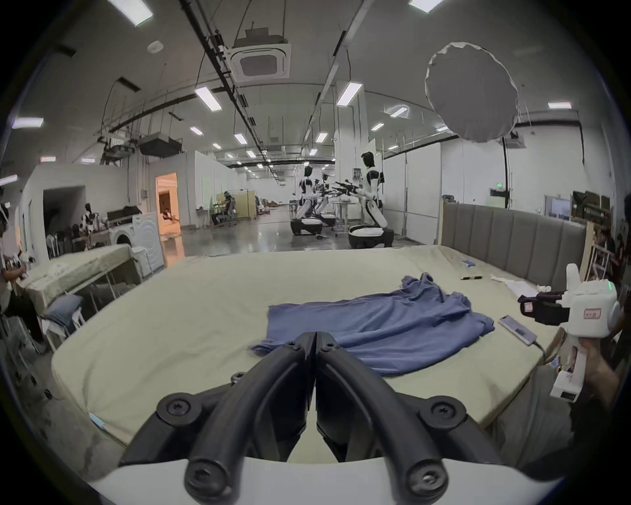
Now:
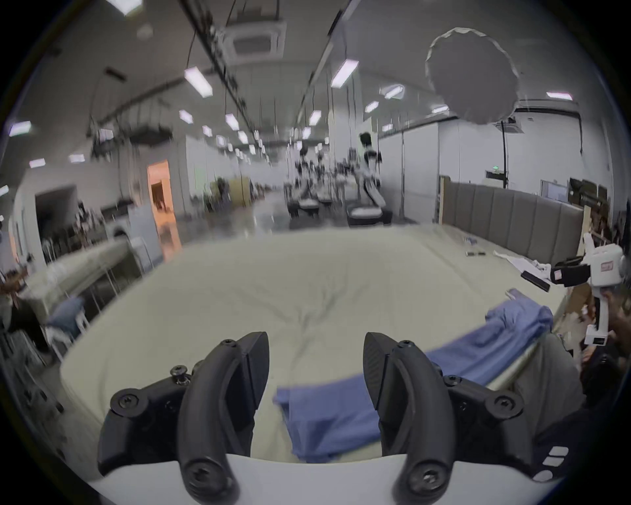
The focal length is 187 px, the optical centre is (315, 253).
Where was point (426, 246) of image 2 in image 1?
[420, 270]
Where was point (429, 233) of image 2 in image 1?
[425, 256]
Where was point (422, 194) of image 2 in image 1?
[424, 214]
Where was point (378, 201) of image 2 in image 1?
[380, 221]
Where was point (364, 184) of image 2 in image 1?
[366, 204]
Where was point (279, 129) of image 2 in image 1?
[287, 147]
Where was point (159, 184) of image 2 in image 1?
[166, 194]
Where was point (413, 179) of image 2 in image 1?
[416, 198]
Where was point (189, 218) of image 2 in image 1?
[194, 228]
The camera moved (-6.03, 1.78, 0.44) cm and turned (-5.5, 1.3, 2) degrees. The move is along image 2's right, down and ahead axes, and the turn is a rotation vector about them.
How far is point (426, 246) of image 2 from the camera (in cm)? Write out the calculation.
In image 1: (420, 270)
Lens distortion: too large to triangulate
Depth ≈ 84.0 cm
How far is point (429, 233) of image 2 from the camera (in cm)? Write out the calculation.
In image 1: (425, 256)
Lens distortion: too large to triangulate
Depth ≈ 105.7 cm
